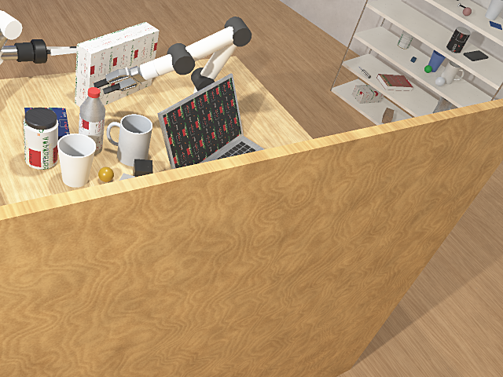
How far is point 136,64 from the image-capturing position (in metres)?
1.680

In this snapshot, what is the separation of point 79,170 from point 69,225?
0.745m

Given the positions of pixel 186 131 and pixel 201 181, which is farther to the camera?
pixel 186 131

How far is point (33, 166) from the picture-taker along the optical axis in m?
1.402

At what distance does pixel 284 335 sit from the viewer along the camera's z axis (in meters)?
1.319

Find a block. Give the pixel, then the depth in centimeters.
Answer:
(142, 167), 144.5 centimeters

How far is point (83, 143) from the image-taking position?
1391mm

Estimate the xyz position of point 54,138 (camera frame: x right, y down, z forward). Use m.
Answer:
(-0.489, -0.124, 1.369)

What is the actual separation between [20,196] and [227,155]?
581mm

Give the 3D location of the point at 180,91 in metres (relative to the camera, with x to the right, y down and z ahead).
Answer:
(-0.235, -0.321, 1.822)

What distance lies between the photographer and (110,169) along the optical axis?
1.425m

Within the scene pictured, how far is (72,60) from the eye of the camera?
9.396 feet

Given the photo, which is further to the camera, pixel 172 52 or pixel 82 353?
pixel 172 52

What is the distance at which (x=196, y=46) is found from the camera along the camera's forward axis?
1509mm

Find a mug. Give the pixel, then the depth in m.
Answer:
[130, 140], 1.448 m

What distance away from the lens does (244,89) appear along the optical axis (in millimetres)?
1925

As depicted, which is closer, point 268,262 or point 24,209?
point 24,209

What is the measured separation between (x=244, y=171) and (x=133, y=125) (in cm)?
82.7

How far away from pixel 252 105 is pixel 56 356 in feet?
3.944
